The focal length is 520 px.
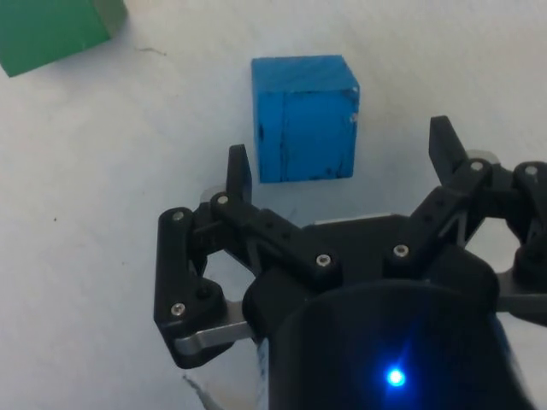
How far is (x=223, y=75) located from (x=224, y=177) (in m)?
0.064

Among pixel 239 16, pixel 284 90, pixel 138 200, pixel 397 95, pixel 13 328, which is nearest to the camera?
pixel 284 90

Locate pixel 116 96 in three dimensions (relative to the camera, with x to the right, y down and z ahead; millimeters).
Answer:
(-87, -64, 286)

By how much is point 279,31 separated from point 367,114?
7.0 cm

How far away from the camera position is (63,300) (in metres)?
0.364

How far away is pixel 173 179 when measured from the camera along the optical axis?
0.317m

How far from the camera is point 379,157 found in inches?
12.57

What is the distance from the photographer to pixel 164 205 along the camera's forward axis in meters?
0.327

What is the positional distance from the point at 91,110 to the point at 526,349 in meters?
0.380

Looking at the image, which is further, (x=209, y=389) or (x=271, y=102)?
(x=209, y=389)

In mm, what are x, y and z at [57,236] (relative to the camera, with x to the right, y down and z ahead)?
(-139, 14, 334)

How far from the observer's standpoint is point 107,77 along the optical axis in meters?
0.279

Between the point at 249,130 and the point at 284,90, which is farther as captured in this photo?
the point at 249,130

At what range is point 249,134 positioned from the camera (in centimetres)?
30.4

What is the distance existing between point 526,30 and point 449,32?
0.043 m

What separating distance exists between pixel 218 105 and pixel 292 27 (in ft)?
0.192

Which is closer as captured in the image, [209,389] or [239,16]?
[239,16]

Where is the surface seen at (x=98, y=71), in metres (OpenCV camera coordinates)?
(-0.093, -0.076, 0.277)

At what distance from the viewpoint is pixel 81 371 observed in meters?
0.407

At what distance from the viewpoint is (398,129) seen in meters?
0.310

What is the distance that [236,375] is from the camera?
0.422m

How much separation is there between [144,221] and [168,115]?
0.248 ft

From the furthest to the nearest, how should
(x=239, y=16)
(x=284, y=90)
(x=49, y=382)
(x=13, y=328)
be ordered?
(x=49, y=382) > (x=13, y=328) > (x=239, y=16) > (x=284, y=90)
